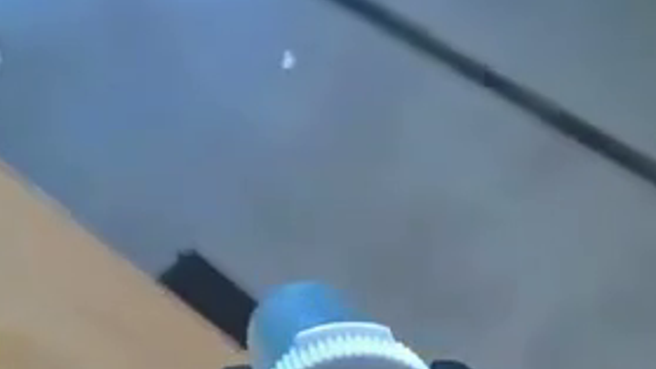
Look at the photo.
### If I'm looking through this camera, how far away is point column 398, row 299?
146 cm

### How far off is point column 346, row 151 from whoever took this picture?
167 cm

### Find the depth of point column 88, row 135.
159 cm

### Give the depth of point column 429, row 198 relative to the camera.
162 cm

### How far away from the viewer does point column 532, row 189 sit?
167 cm

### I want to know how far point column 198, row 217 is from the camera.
151 cm

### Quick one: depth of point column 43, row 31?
175 cm

